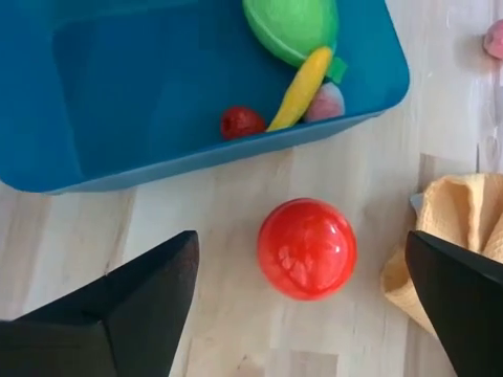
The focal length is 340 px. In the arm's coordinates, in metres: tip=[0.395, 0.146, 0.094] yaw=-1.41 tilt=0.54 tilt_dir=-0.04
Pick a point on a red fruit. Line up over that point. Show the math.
Red fruit: at (306, 248)
Going straight down, the gripper lands at: (284, 246)
Gap right in the picture ~ 0.011 m
Gap up in the picture ~ -0.001 m
Picture right, in the arm's axes = (cos(yaw), sin(yaw)) = (cos(-1.41), sin(-1.41)) = (0.160, -0.987)
Picture up, in the arm's axes = (-sin(yaw), cos(yaw)) = (0.987, 0.160)
Move = gap right * picture right + gap up * picture up = 0.011 * (0.160, -0.987) + (-0.001) * (0.987, 0.160) = (0.001, -0.011) m
Goal = tip + move = (0.395, 0.146) + (0.001, -0.011) = (0.396, 0.135) m
Length of the move = sqrt(0.001**2 + (-0.011)**2) = 0.011 m
Already lined up (within 0.02 m)? 0.011 < 0.02, so yes
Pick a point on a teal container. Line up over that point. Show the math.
Teal container: at (104, 94)
Going straight down, the gripper lands at: (284, 246)
Gap right in the picture ~ -0.105 m
Gap up in the picture ~ 0.089 m
Picture right, in the arm's axes = (cos(yaw), sin(yaw)) = (cos(-1.41), sin(-1.41)) = (0.160, -0.987)
Picture up, in the arm's axes = (-sin(yaw), cos(yaw)) = (0.987, 0.160)
Move = gap right * picture right + gap up * picture up = -0.105 * (0.160, -0.987) + 0.089 * (0.987, 0.160) = (0.071, 0.118) m
Goal = tip + move = (0.395, 0.146) + (0.071, 0.118) = (0.466, 0.264) m
Length of the move = sqrt(0.071**2 + 0.118**2) = 0.138 m
Already lined up (within 0.02 m)? 0.138 >= 0.02, so no
